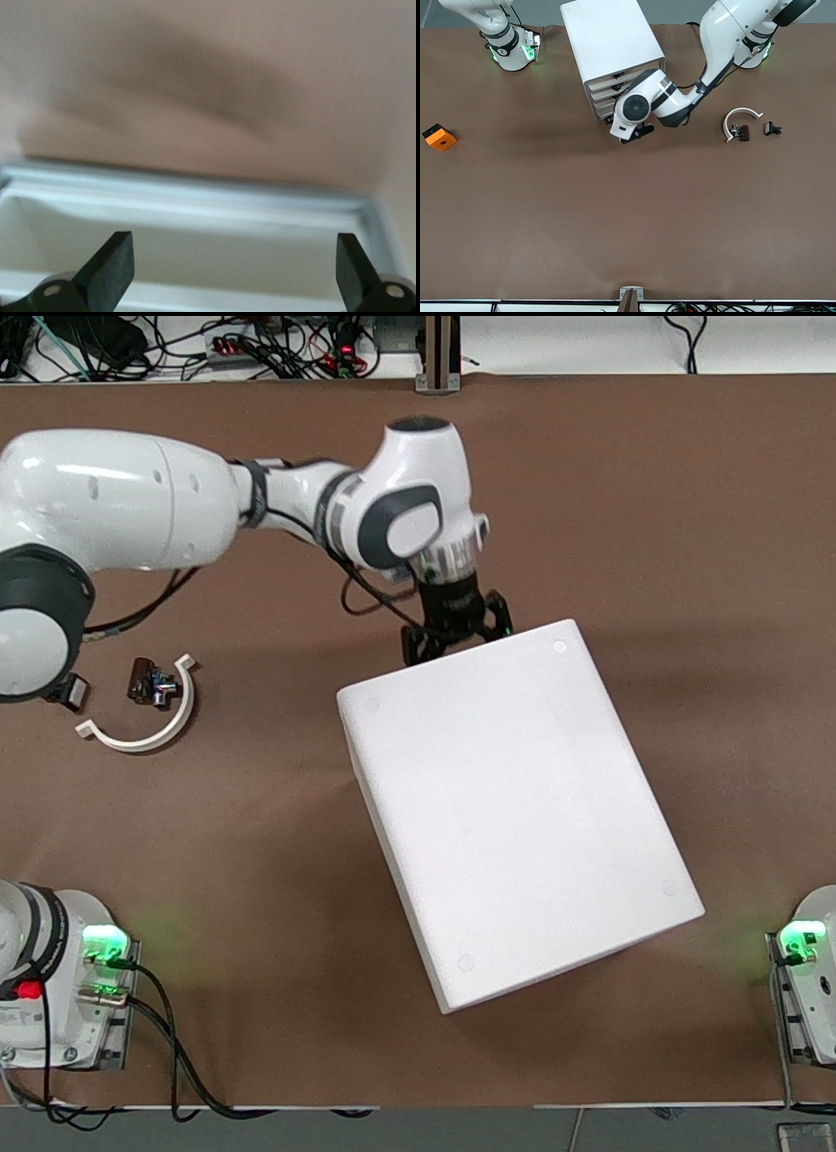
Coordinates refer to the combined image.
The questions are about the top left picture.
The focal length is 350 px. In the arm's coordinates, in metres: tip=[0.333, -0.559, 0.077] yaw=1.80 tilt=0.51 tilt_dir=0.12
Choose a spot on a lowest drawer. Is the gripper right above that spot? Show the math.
Lowest drawer: at (192, 194)
Spot straight below the gripper: (247, 142)
Error right in the picture ≈ -0.041 m
Error up in the picture ≈ -0.038 m
Picture right, in the arm's axes = (cos(yaw), sin(yaw)) = (cos(1.80), sin(1.80)) = (-0.227, 0.974)
Picture up, in the arm's axes = (-sin(yaw), cos(yaw)) = (-0.974, -0.227)
Move = error right · picture right + error up · picture up = -0.041 · (-0.227, 0.974) + (-0.038) · (-0.974, -0.227) = (0.046, -0.031) m
New position = tip + move = (0.333, -0.559) + (0.046, -0.031) = (0.379, -0.590) m
Distance to move = √(0.046² + (-0.031)²) = 0.055 m
Lined up (within 0.02 m)? 0.055 ≥ 0.02, so no
